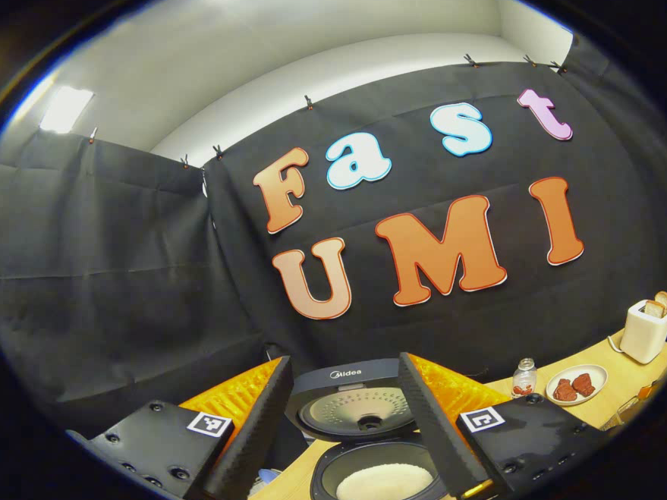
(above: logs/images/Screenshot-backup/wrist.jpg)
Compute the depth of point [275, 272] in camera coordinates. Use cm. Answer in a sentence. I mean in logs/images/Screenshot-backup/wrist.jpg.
From where the picture was taken, point [275, 272] is about 103.7 cm away.

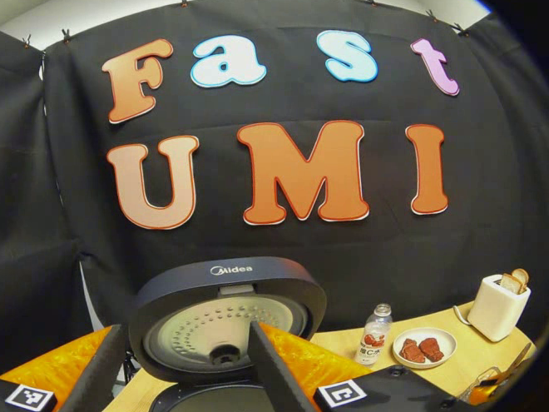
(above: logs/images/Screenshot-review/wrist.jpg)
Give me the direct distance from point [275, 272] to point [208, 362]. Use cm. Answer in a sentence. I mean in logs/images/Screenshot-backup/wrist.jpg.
Measured in 3D, the distance from point [275, 272] to point [208, 362] is 52.0 cm.

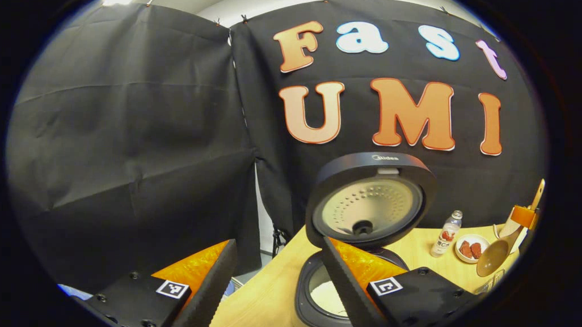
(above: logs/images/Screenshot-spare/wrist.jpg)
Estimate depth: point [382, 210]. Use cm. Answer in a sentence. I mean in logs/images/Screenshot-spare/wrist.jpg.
From where the picture was taken, point [382, 210] is about 30.5 cm away.

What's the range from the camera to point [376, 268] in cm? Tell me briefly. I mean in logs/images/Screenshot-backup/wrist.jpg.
In camera coordinates, point [376, 268] has a depth of 78.8 cm.

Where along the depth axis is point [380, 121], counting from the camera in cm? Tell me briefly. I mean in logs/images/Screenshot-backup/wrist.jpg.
From the lens, point [380, 121] is about 79.3 cm away.

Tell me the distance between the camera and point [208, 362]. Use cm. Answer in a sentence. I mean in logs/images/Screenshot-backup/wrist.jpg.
The estimated depth of point [208, 362] from the camera is 71.2 cm.

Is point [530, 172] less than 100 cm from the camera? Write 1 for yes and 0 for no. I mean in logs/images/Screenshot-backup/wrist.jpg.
1

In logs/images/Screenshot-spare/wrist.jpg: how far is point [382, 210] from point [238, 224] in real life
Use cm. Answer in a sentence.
The real-world distance between point [238, 224] and point [382, 210] is approximately 87.7 cm.

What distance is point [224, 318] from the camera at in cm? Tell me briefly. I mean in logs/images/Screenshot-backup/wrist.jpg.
The depth of point [224, 318] is 90.6 cm.

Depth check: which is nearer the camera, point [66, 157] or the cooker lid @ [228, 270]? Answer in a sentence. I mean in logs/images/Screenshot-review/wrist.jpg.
In the depth comparison of point [66, 157] and the cooker lid @ [228, 270], the closer one is the cooker lid @ [228, 270].

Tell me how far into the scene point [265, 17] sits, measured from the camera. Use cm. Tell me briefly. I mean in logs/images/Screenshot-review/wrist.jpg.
Point [265, 17] is at a depth of 73.5 cm.

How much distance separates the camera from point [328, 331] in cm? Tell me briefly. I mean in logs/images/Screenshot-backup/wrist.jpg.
Point [328, 331] is at a depth of 89.1 cm.

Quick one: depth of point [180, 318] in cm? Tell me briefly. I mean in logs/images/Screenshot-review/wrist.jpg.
The distance between the lens and point [180, 318] is 26.8 cm.

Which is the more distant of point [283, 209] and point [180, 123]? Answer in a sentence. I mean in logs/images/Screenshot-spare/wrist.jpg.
Out of point [283, 209] and point [180, 123], the one further from the camera is point [283, 209].

